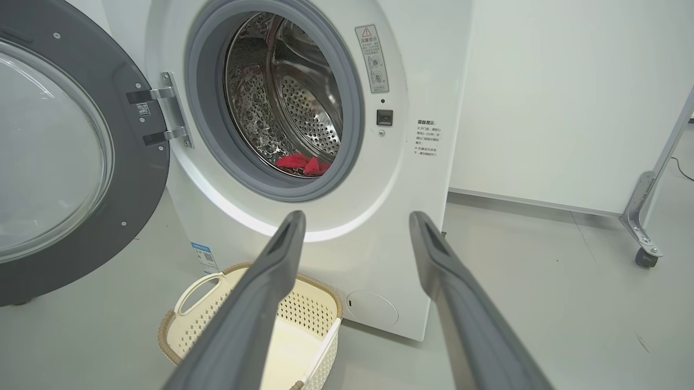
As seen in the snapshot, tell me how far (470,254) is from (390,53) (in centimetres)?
63.6

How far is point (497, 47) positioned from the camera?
2.309 feet

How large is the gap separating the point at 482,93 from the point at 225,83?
0.698 m

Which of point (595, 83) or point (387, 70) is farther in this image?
point (595, 83)

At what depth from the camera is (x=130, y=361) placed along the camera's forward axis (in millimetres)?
514

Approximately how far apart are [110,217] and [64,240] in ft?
0.210

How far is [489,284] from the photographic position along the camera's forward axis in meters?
0.664

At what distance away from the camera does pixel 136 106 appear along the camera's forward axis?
1.345 feet

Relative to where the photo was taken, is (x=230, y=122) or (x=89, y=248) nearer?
(x=89, y=248)

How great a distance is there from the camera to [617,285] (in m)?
0.639

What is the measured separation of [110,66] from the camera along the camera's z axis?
372 millimetres

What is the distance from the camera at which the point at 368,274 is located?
1.539 feet

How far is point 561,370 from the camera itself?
0.472 m

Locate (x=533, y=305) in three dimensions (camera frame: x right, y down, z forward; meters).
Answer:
(0.441, 0.212, 0.603)

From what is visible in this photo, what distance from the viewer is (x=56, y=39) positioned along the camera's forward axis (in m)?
0.317

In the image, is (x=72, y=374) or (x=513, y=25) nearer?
(x=72, y=374)

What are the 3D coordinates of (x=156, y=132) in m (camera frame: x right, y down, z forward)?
(-0.319, -0.140, 0.443)

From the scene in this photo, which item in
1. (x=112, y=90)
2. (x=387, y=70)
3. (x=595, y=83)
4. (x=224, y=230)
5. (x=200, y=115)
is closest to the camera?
(x=387, y=70)

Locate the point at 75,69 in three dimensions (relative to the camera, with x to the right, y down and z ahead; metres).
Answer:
(-0.365, -0.198, 0.340)

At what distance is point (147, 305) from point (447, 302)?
2.585 feet

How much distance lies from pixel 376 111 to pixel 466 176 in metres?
0.686

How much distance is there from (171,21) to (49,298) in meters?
0.777

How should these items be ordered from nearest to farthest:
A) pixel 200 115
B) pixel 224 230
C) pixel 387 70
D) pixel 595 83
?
1. pixel 387 70
2. pixel 200 115
3. pixel 224 230
4. pixel 595 83
